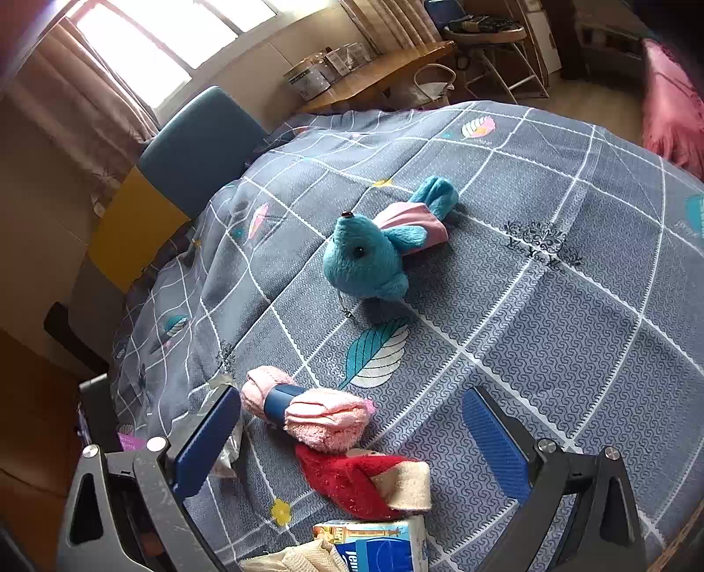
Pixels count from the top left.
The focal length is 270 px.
Please verify whether the lens is less than 30 centimetres from the spot at pixel (x=229, y=157). No.
How far away from the viewer does the pink sock roll sit? About 18 centimetres.
Where along the depth axis is the spot at pixel (x=504, y=108), counting from the camera? About 28 centimetres.
